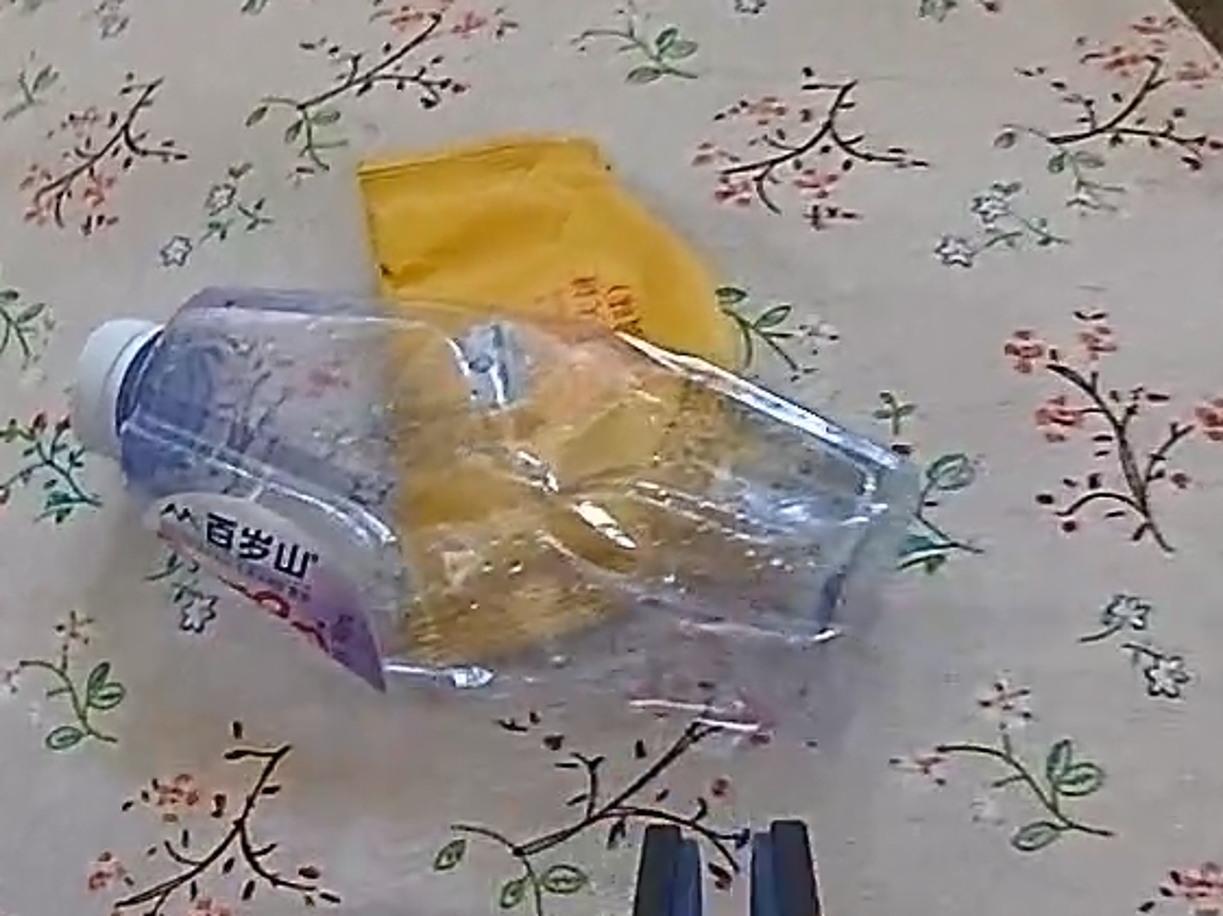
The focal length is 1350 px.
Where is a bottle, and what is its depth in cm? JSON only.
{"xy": [478, 502], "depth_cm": 25.7}
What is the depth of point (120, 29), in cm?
37.9
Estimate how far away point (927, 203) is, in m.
0.32
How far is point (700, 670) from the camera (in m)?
0.26
